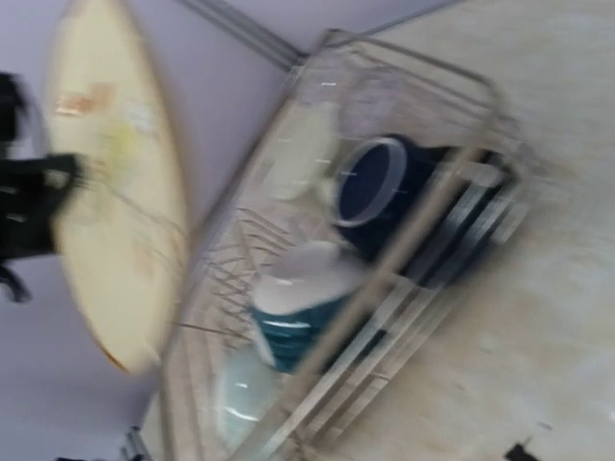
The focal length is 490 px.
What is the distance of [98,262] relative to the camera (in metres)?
0.280

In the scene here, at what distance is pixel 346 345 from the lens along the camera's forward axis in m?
0.325

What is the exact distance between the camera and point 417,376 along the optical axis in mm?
370

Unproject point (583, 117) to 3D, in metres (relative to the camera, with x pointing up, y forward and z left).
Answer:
(0.086, 0.337, -0.213)

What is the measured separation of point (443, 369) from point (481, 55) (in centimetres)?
31.3

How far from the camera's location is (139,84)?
213 millimetres

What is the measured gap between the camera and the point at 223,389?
14.63 inches

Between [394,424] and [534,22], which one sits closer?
[394,424]

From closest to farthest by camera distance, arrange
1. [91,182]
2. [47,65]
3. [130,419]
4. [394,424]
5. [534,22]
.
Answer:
[91,182] → [394,424] → [534,22] → [47,65] → [130,419]

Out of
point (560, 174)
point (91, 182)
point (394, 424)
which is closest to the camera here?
point (91, 182)

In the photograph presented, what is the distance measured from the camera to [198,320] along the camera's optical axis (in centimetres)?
75.5

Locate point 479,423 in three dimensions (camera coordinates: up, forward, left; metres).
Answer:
(-0.130, 0.308, -0.119)

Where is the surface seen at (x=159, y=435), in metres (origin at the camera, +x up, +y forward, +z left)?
(-0.316, 0.708, 0.222)

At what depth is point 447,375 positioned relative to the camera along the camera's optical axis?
34.7 cm

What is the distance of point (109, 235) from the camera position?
0.880 feet

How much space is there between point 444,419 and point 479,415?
29mm

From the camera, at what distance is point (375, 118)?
362mm

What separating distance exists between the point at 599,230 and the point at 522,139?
11.5 cm

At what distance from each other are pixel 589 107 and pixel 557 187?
0.070 metres

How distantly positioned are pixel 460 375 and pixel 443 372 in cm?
1.6

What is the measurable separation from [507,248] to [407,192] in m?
0.108

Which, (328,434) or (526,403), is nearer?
(526,403)

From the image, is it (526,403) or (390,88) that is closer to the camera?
(526,403)
